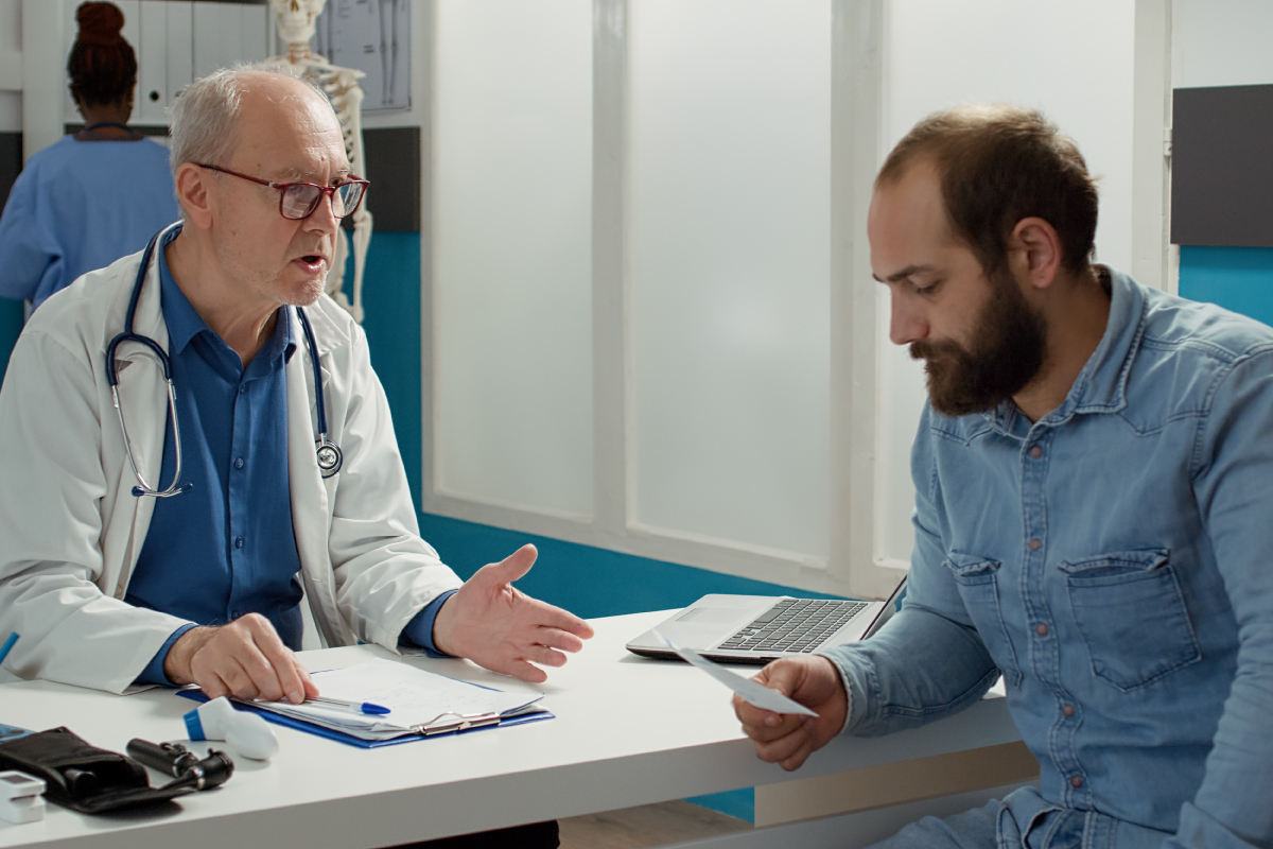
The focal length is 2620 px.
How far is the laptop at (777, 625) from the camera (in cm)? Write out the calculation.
Edges: (641, 634), (879, 625)
True size parallel to the image plane ≈ 27.5 cm
Size in pixels = sqrt((879 - 641)^2 + (634 - 625)^2) = 238 px
Distance = focal length * true size / size in pixels = 2620 * 27.5 / 238 = 302.7 cm
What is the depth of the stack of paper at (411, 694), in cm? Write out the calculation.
Edges: (248, 703), (540, 694)
True size parallel to the image plane ≈ 30.7 cm
Size in pixels = sqrt((540 - 248)^2 + (703 - 694)^2) = 292 px
Distance = focal length * true size / size in pixels = 2620 * 30.7 / 292 = 275.5 cm
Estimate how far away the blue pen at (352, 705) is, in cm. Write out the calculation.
Edges: (307, 700), (390, 711)
True size parallel to the image plane ≈ 8.8 cm
Size in pixels = sqrt((390 - 307)^2 + (711 - 700)^2) = 84 px
Distance = focal length * true size / size in pixels = 2620 * 8.8 / 84 = 274.5 cm
